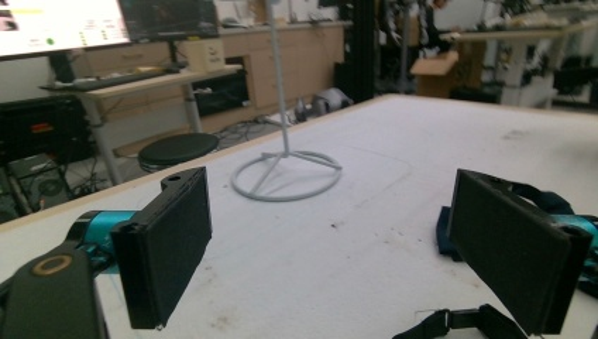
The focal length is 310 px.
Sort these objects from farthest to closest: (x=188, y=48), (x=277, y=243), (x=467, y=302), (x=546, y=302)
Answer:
(x=188, y=48), (x=277, y=243), (x=467, y=302), (x=546, y=302)

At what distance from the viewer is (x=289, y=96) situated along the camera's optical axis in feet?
10.664

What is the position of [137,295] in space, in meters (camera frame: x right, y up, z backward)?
(-0.035, -0.027, -0.065)

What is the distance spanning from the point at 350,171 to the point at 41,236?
33.8 centimetres

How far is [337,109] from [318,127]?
205.1 cm

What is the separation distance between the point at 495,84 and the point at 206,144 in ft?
11.122

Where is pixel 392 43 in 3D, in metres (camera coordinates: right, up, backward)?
(1.090, 1.473, -3.560)

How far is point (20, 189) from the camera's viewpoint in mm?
1266

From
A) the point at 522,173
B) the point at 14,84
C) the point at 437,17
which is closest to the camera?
the point at 522,173

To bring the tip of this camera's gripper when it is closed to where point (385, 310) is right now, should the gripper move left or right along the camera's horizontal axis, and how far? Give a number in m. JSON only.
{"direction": "right", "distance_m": 0.046}

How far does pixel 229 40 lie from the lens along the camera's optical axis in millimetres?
2663

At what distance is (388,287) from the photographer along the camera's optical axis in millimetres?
213

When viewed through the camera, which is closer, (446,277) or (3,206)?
(446,277)

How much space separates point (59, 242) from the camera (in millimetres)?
292

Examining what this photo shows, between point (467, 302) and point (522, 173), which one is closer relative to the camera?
point (467, 302)

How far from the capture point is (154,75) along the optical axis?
148.8 centimetres

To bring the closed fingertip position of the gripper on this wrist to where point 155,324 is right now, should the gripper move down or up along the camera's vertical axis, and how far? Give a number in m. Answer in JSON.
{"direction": "down", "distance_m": 0.027}

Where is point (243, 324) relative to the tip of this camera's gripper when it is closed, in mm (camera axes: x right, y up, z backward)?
(-45, -92, -82)

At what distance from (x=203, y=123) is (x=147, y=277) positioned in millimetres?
2854

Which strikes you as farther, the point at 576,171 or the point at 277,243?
the point at 576,171

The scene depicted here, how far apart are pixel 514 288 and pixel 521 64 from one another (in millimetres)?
2164

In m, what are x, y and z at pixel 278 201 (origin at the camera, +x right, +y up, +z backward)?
(-0.022, -0.034, -0.332)

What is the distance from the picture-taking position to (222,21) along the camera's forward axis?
273.5cm

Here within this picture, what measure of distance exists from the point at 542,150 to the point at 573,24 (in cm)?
186.7

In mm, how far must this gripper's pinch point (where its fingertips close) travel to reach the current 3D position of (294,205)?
211

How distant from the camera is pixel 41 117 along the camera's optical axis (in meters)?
2.138

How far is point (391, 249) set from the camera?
24.9cm
